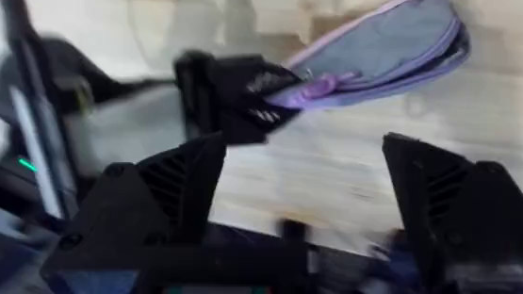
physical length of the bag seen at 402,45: 17.7 centimetres
